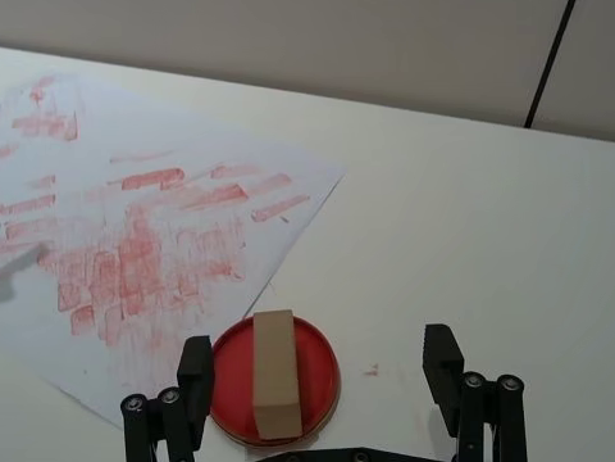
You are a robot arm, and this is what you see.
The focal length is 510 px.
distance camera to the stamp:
20 centimeters
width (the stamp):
2 centimeters
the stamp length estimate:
5 centimeters
